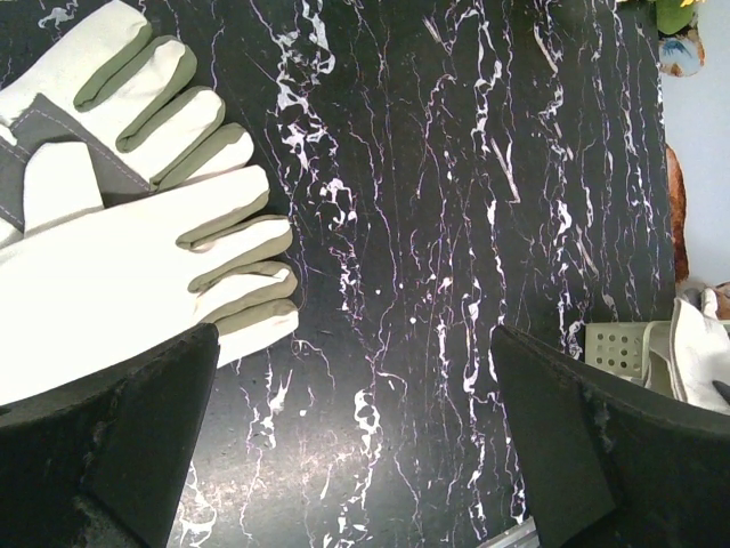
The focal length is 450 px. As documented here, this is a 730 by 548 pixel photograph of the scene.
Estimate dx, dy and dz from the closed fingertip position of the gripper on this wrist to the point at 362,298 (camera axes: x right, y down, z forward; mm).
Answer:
(6, 0, 259)

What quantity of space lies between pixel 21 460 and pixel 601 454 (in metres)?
0.096

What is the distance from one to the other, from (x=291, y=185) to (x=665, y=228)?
601 mm

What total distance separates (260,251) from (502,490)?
38.1 cm

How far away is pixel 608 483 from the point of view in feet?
0.264

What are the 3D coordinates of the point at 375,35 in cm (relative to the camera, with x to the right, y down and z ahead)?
(1.8, -22.7, 41.7)

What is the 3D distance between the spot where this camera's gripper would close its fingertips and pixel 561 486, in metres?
0.074

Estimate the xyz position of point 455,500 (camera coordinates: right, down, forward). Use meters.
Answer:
(0.104, 0.232, 0.463)

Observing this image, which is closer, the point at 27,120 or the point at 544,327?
the point at 27,120

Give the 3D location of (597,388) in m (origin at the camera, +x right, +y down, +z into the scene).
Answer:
(0.048, 0.022, 0.089)

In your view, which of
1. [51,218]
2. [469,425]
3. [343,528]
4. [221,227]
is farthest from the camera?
[469,425]

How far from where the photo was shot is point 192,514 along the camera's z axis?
0.334 metres

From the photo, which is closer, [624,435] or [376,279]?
[624,435]

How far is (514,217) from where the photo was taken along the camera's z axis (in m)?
0.507

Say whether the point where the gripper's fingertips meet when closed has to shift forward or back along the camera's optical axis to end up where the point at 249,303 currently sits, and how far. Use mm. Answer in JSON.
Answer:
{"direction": "forward", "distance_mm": 197}

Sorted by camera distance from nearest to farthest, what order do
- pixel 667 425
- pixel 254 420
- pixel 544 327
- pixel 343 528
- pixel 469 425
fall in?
pixel 667 425, pixel 254 420, pixel 343 528, pixel 469 425, pixel 544 327

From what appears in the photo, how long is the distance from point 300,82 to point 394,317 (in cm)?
22.5

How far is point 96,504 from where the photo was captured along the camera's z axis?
82 millimetres

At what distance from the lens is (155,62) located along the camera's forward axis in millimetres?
311

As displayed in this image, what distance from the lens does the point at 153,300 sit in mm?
310

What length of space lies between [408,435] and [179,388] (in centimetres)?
35.3

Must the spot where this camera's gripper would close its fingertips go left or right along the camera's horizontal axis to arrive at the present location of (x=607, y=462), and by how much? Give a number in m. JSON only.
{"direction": "right", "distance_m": 0.047}

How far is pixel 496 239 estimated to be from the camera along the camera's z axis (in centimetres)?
49.3

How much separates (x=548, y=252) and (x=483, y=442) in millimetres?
234

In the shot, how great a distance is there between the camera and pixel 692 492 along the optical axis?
0.198 feet

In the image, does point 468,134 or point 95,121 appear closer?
point 95,121

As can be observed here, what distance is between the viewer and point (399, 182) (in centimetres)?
43.0
